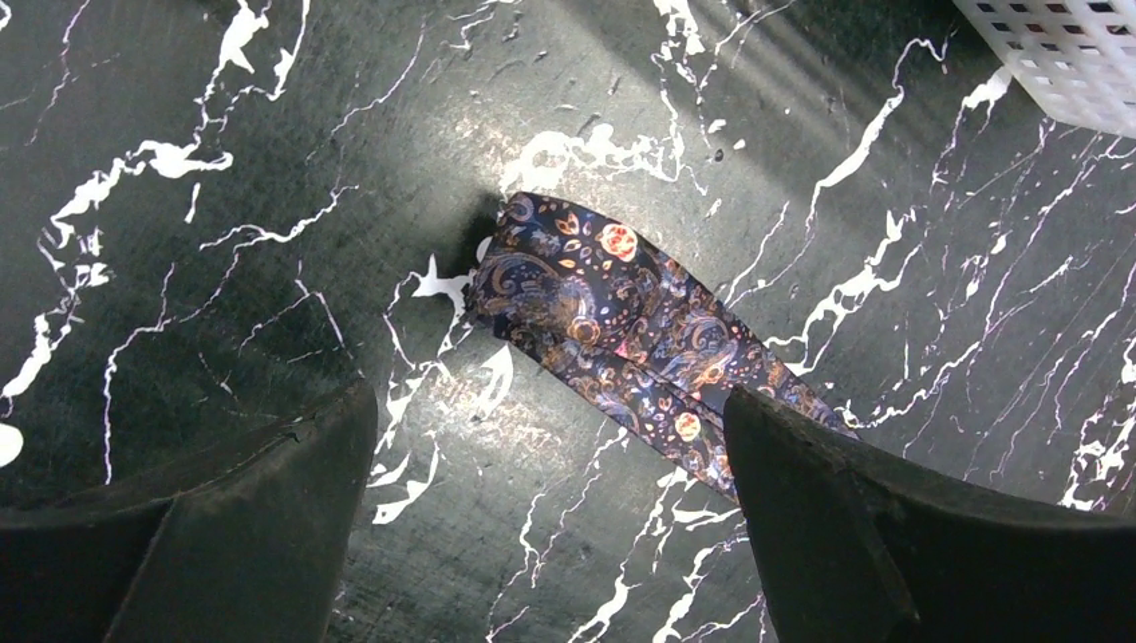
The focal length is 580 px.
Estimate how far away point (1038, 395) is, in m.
0.289
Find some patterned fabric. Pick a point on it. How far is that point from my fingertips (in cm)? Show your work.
Where the fingertips would meet: at (548, 396), depth ≈ 14.9 cm
Patterned fabric: at (582, 294), depth ≈ 17.3 cm
Forward = object depth − fingertip depth = 17.3 − 14.9 = 2.4 cm
Right of the fingertips ≈ 1.0 cm
Down from the fingertips ≈ -2.7 cm
Straight-line distance = √(forward² + right² + down²) = √(2.4² + 1.0² + (-2.7)²) = 3.7 cm
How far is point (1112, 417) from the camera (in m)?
0.310
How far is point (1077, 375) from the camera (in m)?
0.294
